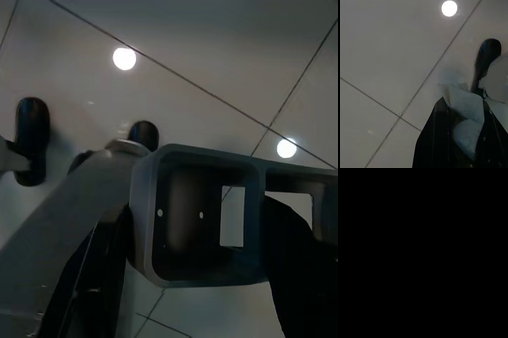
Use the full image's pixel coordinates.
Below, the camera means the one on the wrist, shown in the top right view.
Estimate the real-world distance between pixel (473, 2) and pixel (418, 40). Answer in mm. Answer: 207
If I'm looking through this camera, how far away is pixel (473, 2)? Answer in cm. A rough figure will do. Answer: 58
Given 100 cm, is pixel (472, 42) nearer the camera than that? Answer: Yes
